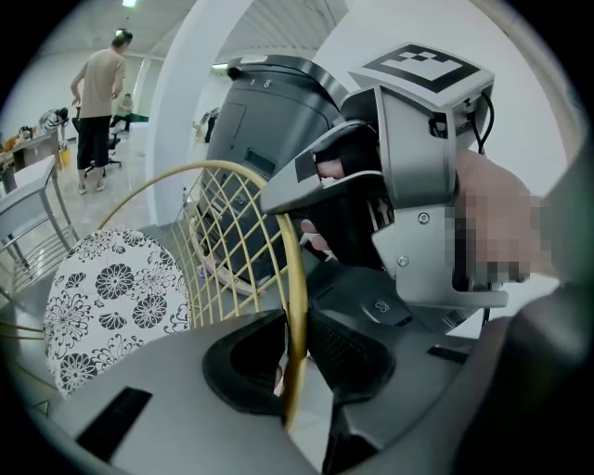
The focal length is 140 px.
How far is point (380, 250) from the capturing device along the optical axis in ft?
0.310

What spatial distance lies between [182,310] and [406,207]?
0.372m

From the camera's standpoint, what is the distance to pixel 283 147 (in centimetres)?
37.2

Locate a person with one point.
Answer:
(97, 101)

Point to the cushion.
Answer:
[115,298]

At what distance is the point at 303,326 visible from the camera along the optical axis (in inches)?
3.06

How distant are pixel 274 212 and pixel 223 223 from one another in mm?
540

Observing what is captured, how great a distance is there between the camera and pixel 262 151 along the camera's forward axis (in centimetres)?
39.6

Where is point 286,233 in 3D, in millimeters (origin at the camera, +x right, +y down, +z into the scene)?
(-8, -3, 104)

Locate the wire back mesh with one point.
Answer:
[232,242]

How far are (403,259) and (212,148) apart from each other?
0.727 m

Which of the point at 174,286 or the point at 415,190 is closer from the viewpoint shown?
the point at 415,190

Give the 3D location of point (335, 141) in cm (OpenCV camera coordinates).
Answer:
(2.9, -7.3, 9.2)

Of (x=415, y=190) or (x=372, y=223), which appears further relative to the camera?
(x=372, y=223)

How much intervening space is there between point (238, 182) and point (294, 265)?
18.95 inches

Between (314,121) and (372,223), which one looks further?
(314,121)

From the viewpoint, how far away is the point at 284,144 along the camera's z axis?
0.366 meters

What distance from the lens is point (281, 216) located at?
0.128 m

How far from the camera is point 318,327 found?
68mm

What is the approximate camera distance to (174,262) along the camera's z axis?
0.259m
